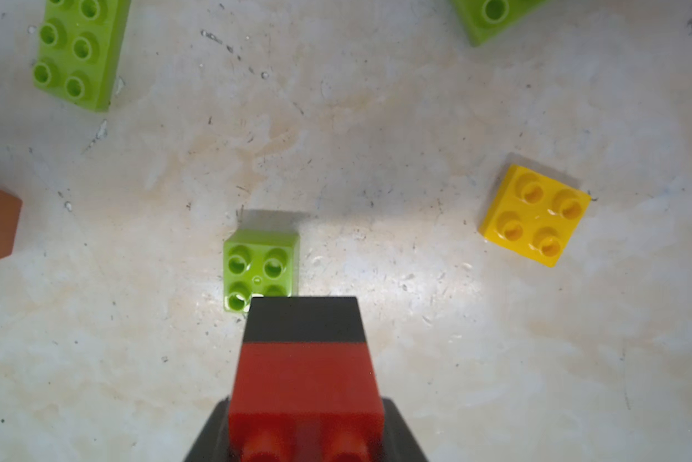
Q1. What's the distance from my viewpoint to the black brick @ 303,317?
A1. ~9.6 cm

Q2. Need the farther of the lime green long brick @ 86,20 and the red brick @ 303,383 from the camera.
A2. The lime green long brick

